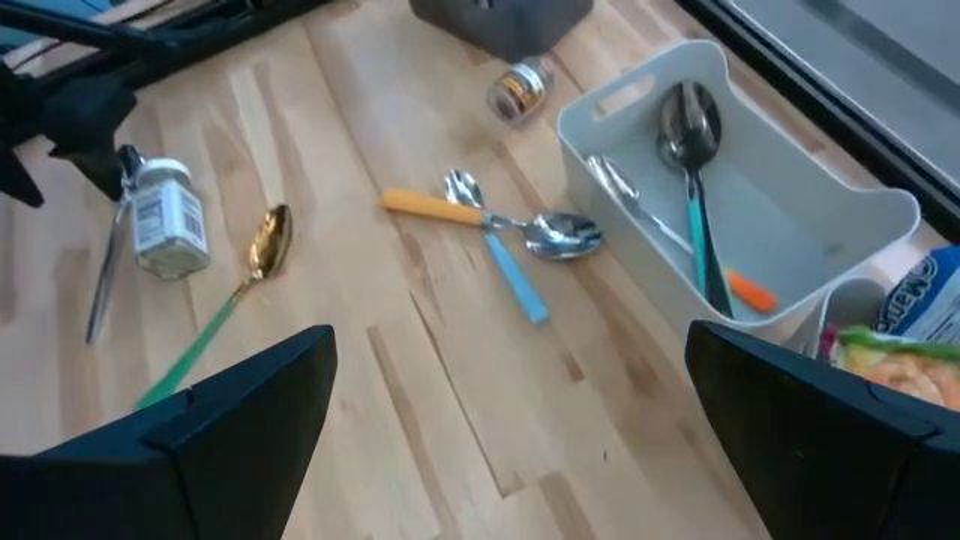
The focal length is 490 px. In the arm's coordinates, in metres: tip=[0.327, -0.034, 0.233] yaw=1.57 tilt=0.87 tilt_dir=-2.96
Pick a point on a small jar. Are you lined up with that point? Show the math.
Small jar: pixel (518, 92)
Where the gripper would land, going straight down: (574, 465)
Offset right in the picture ≈ -0.018 m
Offset up in the picture ≈ 0.294 m
Picture right, in the arm's axes = (cos(yaw), sin(yaw)) = (cos(1.57), sin(1.57)) = (0.001, 1.000)
Picture up, in the arm's axes = (-sin(yaw), cos(yaw)) = (-1.000, 0.001)
Move = offset right * picture right + offset up * picture up = -0.018 * (0.001, 1.000) + 0.294 * (-1.000, 0.001) = (-0.294, -0.018) m
Goal = tip + move = (0.327, -0.034) + (-0.294, -0.018) = (0.033, -0.052) m
Distance to move = sqrt((-0.294)^2 + (-0.018)^2) = 0.295 m
Lined up (within 0.02 m)? 0.295 >= 0.02, so no
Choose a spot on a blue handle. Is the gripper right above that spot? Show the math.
Blue handle: pixel (531, 302)
Where the gripper would land, going straight down: (574, 465)
Offset right in the picture ≈ -0.020 m
Offset up in the picture ≈ 0.110 m
Picture right, in the arm's axes = (cos(yaw), sin(yaw)) = (cos(1.57), sin(1.57)) = (0.001, 1.000)
Picture up, in the arm's axes = (-sin(yaw), cos(yaw)) = (-1.000, 0.001)
Move = offset right * picture right + offset up * picture up = -0.020 * (0.001, 1.000) + 0.110 * (-1.000, 0.001) = (-0.110, -0.020) m
Goal = tip + move = (0.327, -0.034) + (-0.110, -0.020) = (0.217, -0.054) m
Distance to move = sqrt((-0.110)^2 + (-0.020)^2) = 0.112 m
Lined up (within 0.02 m)? 0.112 >= 0.02, so no
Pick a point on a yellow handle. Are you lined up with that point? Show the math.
Yellow handle: pixel (408, 201)
Where the gripper would land, going straight down: (574, 465)
Offset right in the picture ≈ -0.118 m
Offset up in the picture ≈ 0.209 m
Picture right, in the arm's axes = (cos(yaw), sin(yaw)) = (cos(1.57), sin(1.57)) = (0.001, 1.000)
Picture up, in the arm's axes = (-sin(yaw), cos(yaw)) = (-1.000, 0.001)
Move = offset right * picture right + offset up * picture up = -0.118 * (0.001, 1.000) + 0.209 * (-1.000, 0.001) = (-0.209, -0.118) m
Goal = tip + move = (0.327, -0.034) + (-0.209, -0.118) = (0.118, -0.152) m
Distance to move = sqrt((-0.209)^2 + (-0.118)^2) = 0.240 m
Lined up (within 0.02 m)? 0.240 >= 0.02, so no
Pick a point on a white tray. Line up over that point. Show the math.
White tray: pixel (798, 225)
Where the gripper would land, going straight down: (574, 465)
Offset right in the picture ≈ 0.179 m
Offset up in the picture ≈ 0.159 m
Picture right, in the arm's axes = (cos(yaw), sin(yaw)) = (cos(1.57), sin(1.57)) = (0.001, 1.000)
Picture up, in the arm's axes = (-sin(yaw), cos(yaw)) = (-1.000, 0.001)
Move = offset right * picture right + offset up * picture up = 0.179 * (0.001, 1.000) + 0.159 * (-1.000, 0.001) = (-0.159, 0.179) m
Goal = tip + move = (0.327, -0.034) + (-0.159, 0.179) = (0.168, 0.145) m
Distance to move = sqrt((-0.159)^2 + 0.179^2) = 0.239 m
Lined up before moving (within 0.02 m)? 0.239 >= 0.02, so no
